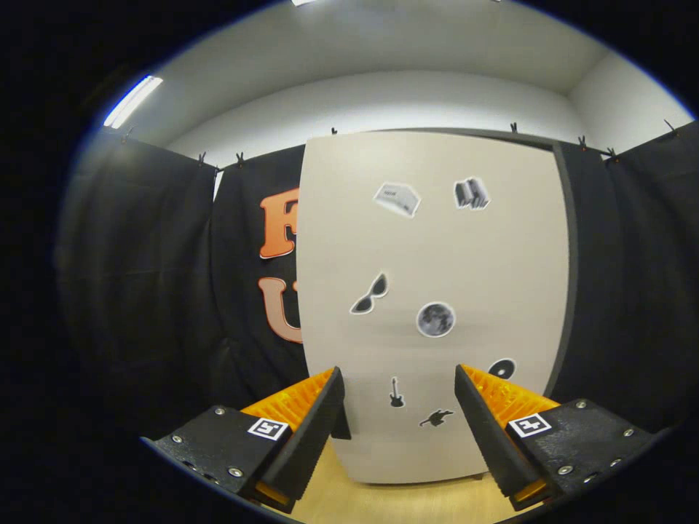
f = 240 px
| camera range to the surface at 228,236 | 95.0 centimeters. |
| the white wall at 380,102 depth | 86.3 centimeters. |
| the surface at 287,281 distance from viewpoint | 84.8 centimeters. |
